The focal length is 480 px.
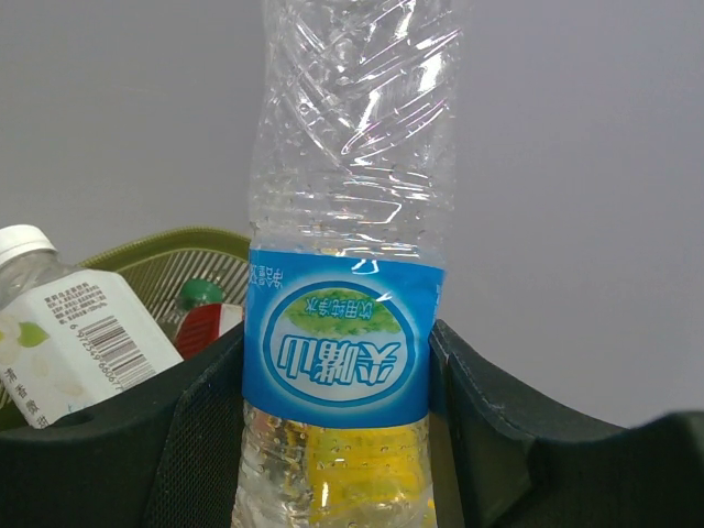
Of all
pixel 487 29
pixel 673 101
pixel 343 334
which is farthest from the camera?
pixel 487 29

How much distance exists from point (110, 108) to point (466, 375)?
43.7 cm

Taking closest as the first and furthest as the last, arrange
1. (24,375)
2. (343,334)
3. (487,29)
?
(343,334) < (24,375) < (487,29)

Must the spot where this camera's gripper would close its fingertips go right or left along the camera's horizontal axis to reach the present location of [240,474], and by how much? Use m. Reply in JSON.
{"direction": "left", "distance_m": 0.024}

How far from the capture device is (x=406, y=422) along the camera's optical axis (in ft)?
0.37

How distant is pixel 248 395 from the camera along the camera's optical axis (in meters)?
0.11

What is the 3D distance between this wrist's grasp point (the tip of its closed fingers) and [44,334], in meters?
0.12

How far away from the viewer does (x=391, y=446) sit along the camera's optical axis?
0.11 metres

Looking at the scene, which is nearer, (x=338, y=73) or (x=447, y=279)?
(x=338, y=73)

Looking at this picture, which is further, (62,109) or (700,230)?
(700,230)

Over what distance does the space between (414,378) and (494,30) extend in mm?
510

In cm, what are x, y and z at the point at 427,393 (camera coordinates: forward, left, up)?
(11.6, -1.9, -3.2)

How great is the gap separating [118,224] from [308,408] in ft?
1.68

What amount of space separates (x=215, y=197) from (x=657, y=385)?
1.810 ft

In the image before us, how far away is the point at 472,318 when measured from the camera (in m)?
0.58

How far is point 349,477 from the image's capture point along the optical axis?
113 millimetres

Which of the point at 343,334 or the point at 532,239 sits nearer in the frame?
the point at 343,334

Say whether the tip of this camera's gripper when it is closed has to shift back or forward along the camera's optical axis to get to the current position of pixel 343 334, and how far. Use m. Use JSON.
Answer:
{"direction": "back", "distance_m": 0.042}

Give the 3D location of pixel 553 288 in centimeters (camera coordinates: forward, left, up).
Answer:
(52.6, -22.6, -2.8)

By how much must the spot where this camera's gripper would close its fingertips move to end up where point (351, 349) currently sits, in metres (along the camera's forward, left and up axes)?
(-0.042, -0.004, 0.001)

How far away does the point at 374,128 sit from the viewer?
12.7 cm

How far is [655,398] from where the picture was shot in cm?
48.3

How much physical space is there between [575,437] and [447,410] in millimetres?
45

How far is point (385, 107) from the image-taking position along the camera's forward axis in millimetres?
128

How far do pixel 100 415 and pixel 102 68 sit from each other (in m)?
0.40

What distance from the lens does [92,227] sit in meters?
0.52

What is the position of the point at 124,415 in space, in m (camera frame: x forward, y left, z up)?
(0.077, 0.037, -0.024)
